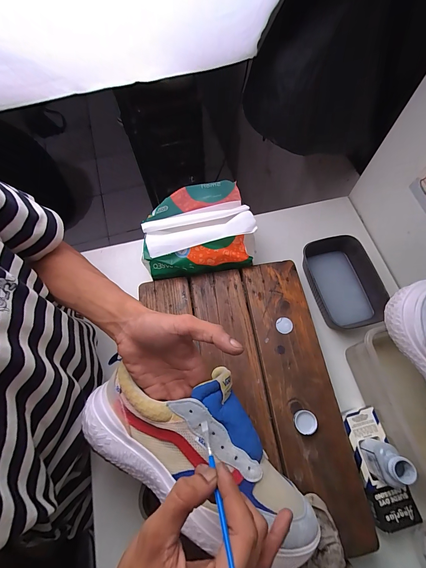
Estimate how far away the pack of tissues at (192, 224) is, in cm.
47.2
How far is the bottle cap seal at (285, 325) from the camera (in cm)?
43.9
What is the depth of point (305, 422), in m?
0.37
